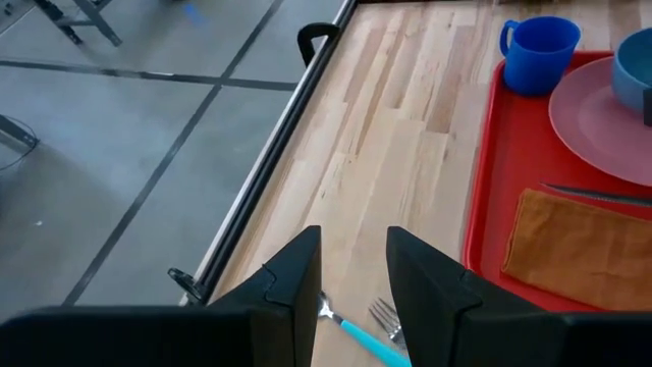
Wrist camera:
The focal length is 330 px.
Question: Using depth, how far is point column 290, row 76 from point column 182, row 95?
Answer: That's roughly 0.80 meters.

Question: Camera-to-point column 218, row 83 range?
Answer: I'd say 2.24 meters.

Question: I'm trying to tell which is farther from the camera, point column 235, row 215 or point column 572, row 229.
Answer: I'd go with point column 235, row 215.

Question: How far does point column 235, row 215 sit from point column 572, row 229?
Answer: Just about 0.47 meters.

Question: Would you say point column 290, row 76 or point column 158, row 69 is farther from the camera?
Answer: Point column 158, row 69 is more distant.

